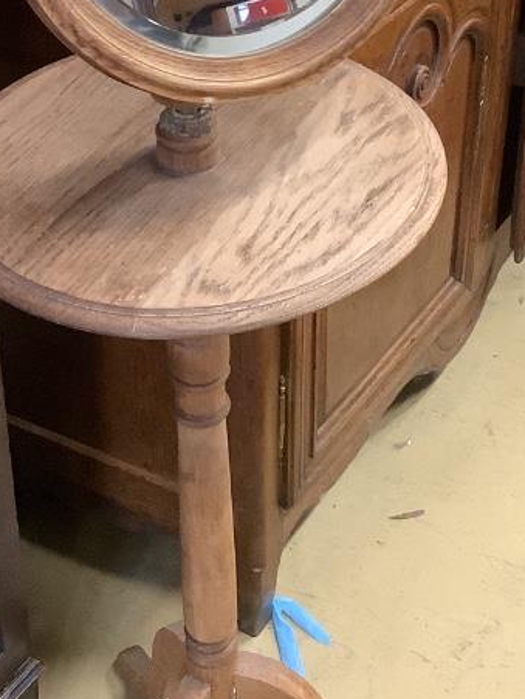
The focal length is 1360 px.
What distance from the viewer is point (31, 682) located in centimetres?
130

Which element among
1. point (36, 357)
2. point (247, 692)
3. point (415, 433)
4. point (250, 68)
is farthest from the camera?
point (415, 433)

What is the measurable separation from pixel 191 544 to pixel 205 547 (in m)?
0.01

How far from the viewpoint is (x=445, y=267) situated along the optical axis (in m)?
1.61

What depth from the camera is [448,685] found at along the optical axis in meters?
1.41

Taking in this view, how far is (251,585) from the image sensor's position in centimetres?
140

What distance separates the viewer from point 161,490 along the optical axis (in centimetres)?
140

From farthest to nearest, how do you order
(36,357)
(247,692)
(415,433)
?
(415,433), (36,357), (247,692)

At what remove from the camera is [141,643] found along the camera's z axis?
1455mm

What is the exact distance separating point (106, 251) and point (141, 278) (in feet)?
0.11

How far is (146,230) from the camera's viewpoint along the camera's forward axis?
82 cm

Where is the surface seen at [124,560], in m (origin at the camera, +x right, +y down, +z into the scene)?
(-0.16, 0.24, 1.55)

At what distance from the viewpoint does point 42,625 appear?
4.84 feet

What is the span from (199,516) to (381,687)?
47 cm

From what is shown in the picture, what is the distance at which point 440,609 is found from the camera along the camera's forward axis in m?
1.49

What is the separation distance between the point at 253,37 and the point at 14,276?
0.20 meters

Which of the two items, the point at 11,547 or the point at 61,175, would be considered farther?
the point at 11,547

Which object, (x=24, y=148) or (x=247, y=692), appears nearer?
(x=24, y=148)

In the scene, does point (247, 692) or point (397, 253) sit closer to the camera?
point (397, 253)

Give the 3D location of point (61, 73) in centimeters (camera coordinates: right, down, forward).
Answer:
(-14, -20, 96)

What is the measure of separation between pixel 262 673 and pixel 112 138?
19.8 inches

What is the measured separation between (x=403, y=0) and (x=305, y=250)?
523mm

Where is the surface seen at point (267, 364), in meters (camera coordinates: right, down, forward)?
(0.00, 0.01, 1.24)
